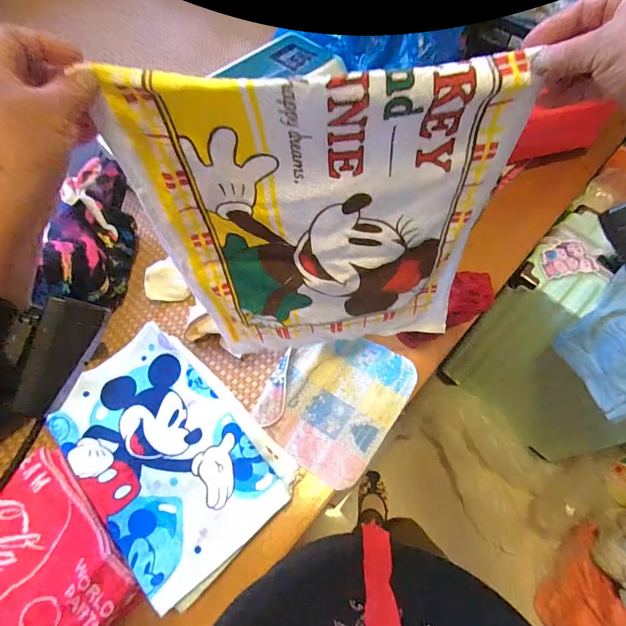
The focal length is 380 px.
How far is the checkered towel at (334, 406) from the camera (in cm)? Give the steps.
Edge pixels: (380, 345), (301, 468)
True size ~ 23.8 cm
Apparent size = sqrt((380 - 301)**2 + (468 - 345)**2) = 146 px
Depth = focal length * true size / apparent size = 380 * 23.8 / 146 = 61.9 cm
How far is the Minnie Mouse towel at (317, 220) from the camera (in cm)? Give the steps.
Edge pixels: (93, 119), (534, 105)
True size ~ 47.5 cm
Apparent size = sqrt((534 - 93)**2 + (119 - 105)**2) = 441 px
Depth = focal length * true size / apparent size = 380 * 47.5 / 441 = 40.9 cm
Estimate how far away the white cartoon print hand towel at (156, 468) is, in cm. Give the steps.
Edge pixels: (82, 371), (236, 553)
True size ~ 34.5 cm
Apparent size = sqrt((236 - 82)**2 + (553 - 371)**2) = 238 px
Depth = focal length * true size / apparent size = 380 * 34.5 / 238 = 55.1 cm
